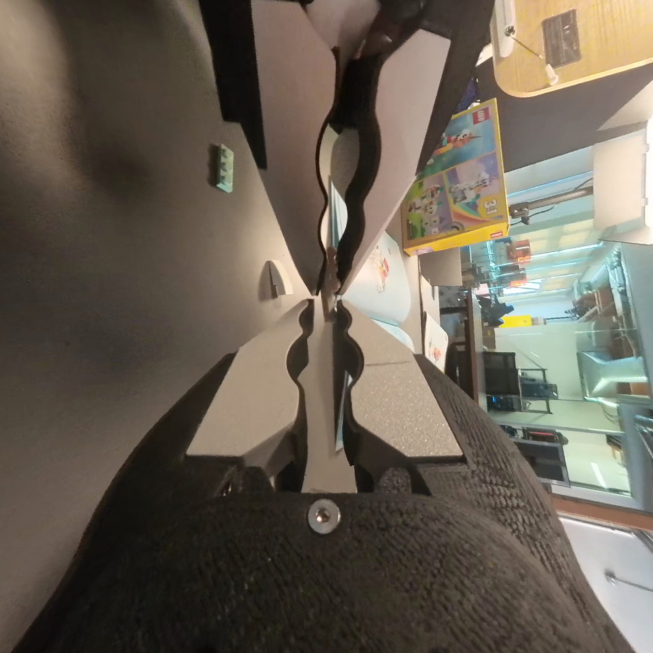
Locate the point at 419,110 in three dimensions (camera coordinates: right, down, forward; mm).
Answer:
(35, -80, 101)

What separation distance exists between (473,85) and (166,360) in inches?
76.42

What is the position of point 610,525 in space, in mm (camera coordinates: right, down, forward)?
(4931, 3446, 4749)

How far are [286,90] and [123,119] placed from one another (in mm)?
78

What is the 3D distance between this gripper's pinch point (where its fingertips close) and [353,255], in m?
0.04

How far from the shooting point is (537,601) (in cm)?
4.1

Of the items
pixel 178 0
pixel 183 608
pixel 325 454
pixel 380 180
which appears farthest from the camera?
pixel 325 454

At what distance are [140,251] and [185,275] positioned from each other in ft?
0.07

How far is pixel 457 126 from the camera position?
412 millimetres

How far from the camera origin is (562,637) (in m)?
0.04

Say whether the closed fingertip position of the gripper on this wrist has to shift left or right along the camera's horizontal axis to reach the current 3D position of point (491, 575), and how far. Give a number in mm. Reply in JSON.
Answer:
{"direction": "right", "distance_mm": 26}

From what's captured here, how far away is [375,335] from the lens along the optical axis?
0.347ft

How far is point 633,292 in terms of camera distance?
3711mm

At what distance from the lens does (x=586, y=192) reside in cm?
62.1

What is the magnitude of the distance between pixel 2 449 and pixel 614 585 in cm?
800.5

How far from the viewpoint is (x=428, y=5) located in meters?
0.09

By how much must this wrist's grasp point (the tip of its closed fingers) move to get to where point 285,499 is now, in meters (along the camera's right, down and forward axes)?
(-0.008, 0.047, -0.101)

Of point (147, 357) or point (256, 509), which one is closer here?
point (256, 509)

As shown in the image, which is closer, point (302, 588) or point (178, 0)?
point (302, 588)

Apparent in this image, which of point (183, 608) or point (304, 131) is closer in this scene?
point (183, 608)

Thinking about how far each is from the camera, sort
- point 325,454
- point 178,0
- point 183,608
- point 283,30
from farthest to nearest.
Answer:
point 325,454 → point 178,0 → point 283,30 → point 183,608

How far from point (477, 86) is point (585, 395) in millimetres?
5782

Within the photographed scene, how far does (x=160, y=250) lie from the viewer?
12.2cm

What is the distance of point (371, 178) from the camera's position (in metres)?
0.11

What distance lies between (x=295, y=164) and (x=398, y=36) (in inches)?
2.15

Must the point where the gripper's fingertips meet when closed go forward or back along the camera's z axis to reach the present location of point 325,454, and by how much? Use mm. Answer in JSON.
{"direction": "forward", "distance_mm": 61}

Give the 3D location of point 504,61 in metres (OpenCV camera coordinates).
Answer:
(0.261, -0.389, 0.402)
